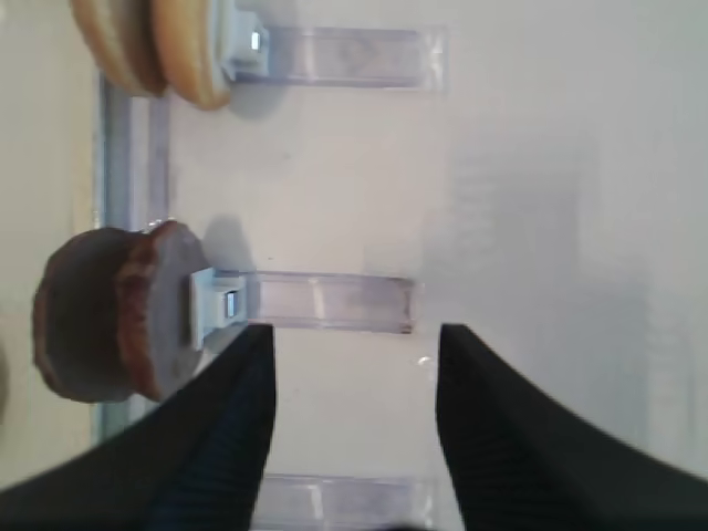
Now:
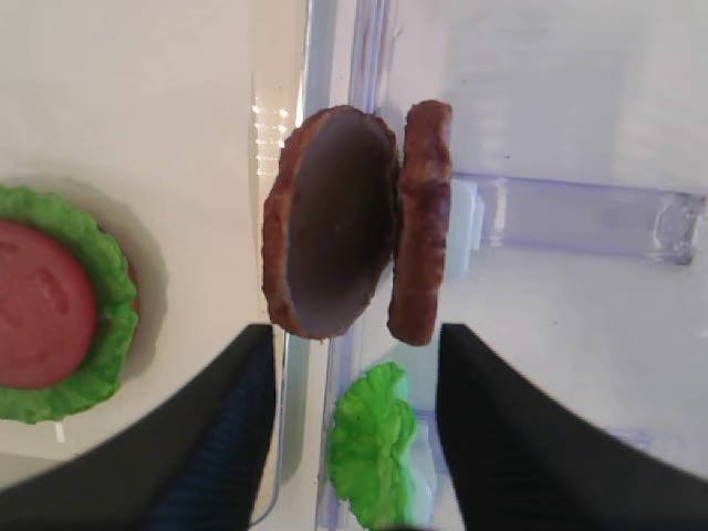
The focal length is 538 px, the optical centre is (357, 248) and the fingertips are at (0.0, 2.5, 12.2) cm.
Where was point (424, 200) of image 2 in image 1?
[128, 289]
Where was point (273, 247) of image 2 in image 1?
[37, 330]
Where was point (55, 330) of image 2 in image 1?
out of view
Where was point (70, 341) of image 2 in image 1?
out of view
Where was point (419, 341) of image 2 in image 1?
[154, 397]
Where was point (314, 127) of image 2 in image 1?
[72, 244]
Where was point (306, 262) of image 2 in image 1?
[68, 342]
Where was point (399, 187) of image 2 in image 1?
[114, 281]
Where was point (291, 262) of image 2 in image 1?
[50, 341]
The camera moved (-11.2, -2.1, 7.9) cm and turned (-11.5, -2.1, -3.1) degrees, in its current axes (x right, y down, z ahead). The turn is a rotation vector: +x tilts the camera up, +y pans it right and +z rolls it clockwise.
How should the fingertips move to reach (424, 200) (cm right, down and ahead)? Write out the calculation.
In image 1: (128, 289)
Lens distortion: small
Corrected for the turn = (128, 289) rotated by (11.5, 2.1, 3.1) degrees = (151, 169)
Disparity in x = 151 - 424 = -273 px
Pixels from centre = 151 - 357 = -206 px
Depth = (focal length * move right - pixels from centre * move ahead) / disparity = (538 * (-11.2) - (-206) * 7.9) / (-273) = (-6025.6 - (-1627.4)) / (-273) = -4398.2 / (-273) = 16.1 cm
Right of the camera = (x - centre x) * depth / focal length = (424 - 357) * 16.1 / 538 = 2.0 cm
Down from the camera = (y - centre y) * depth / focal length = (200 - 248) * 16.1 / 538 = -1.4 cm
From the fingertips = (right, down, depth) - fingertips = (2.0, -1.4, 16.1) - (0.0, 2.5, 12.2) = (2.0, -3.9, 3.9) cm
If I closed now, would that point be between the fingertips? no
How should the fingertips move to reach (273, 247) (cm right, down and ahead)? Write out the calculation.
In image 1: (37, 330)
Lens distortion: small
Corrected for the turn = (37, 330) rotated by (11.5, 2.1, 3.1) degrees = (64, 204)
Disparity in x = 64 - 273 = -209 px
Pixels from centre = 64 - 357 = -293 px
Depth = (focal length * move right - pixels from centre * move ahead) / disparity = (538 * (-11.2) - (-293) * 7.9) / (-209) = (-6025.6 - (-2314.7)) / (-209) = -3710.9 / (-209) = 17.8 cm
Right of the camera = (x - centre x) * depth / focal length = (273 - 357) * 17.8 / 538 = -2.8 cm
Down from the camera = (y - centre y) * depth / focal length = (247 - 248) * 17.8 / 538 = 0.0 cm
From the fingertips = (right, down, depth) - fingertips = (-2.8, 0.0, 17.8) - (0.0, 2.5, 12.2) = (-2.8, -2.5, 5.6) cm
If I closed now, would that point be between the fingertips? no
